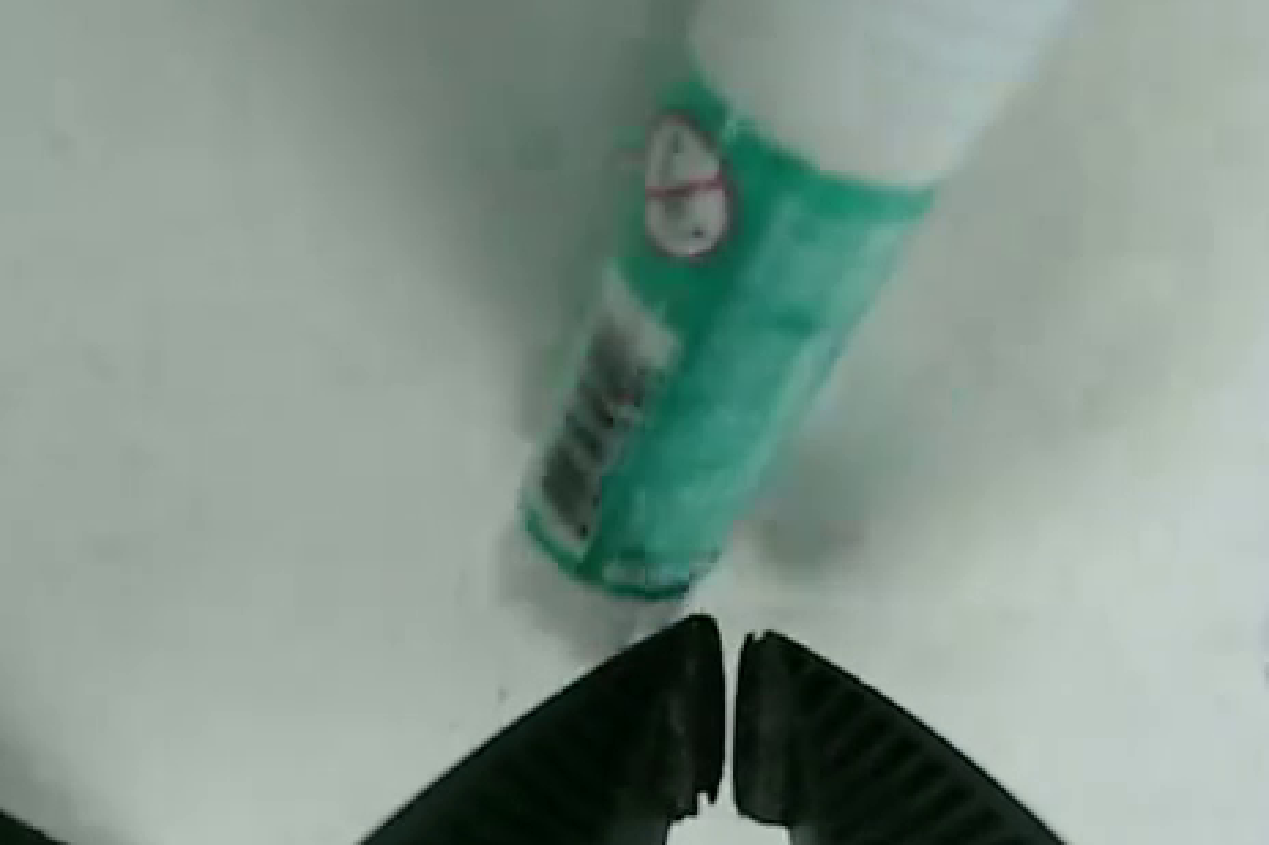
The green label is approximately 2.1 centimeters in width.
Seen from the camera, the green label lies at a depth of 9.9 centimeters.
